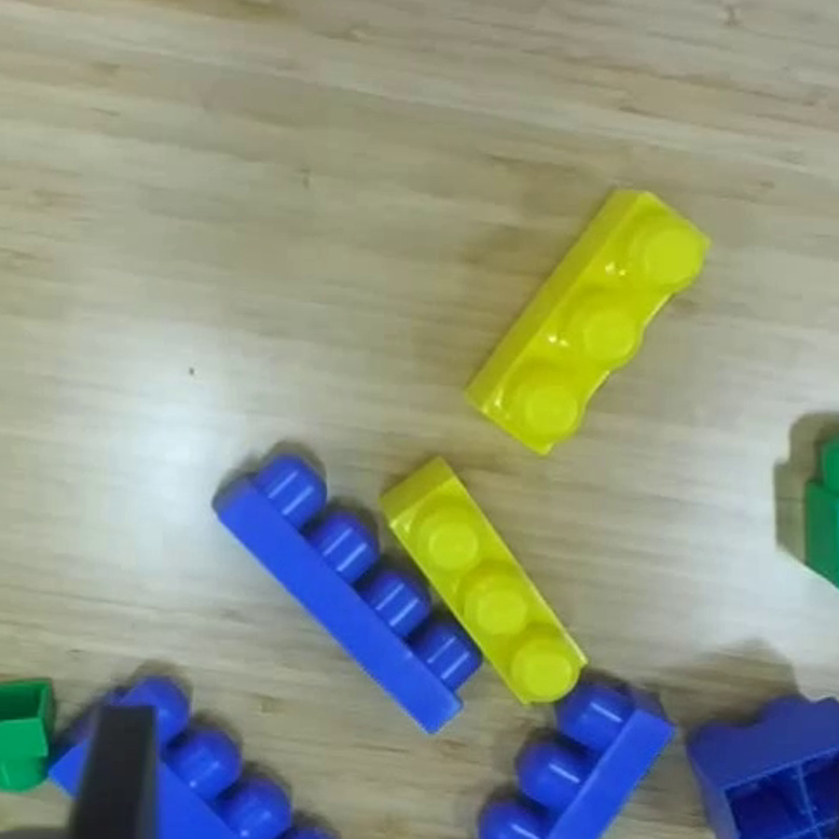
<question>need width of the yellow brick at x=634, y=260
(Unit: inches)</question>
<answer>The yellow brick at x=634, y=260: about 1.6 in.</answer>
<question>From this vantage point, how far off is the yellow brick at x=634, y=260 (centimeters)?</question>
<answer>Around 44.2 cm.</answer>
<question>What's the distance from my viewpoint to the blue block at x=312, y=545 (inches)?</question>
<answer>It's 19.8 in away.</answer>
